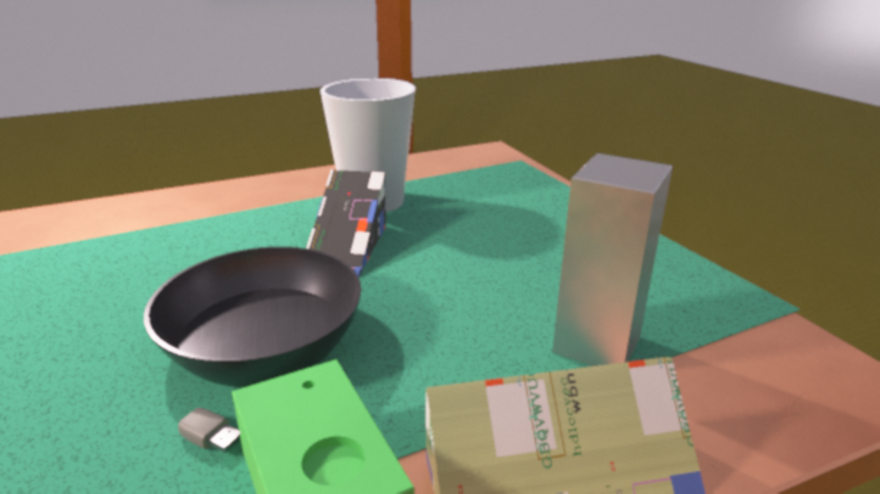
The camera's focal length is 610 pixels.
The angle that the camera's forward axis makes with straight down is 62°.
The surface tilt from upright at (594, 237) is 0°.
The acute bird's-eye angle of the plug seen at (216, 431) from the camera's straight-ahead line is 62°.
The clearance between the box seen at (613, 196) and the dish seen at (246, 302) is 12 cm.
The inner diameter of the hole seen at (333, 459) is 3 cm.
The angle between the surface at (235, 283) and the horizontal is 59°.
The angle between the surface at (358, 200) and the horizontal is 28°.
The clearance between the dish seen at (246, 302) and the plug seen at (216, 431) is 2 cm.
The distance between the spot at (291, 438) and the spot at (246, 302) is 18 cm.
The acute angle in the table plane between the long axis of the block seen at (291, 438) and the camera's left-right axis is 62°.
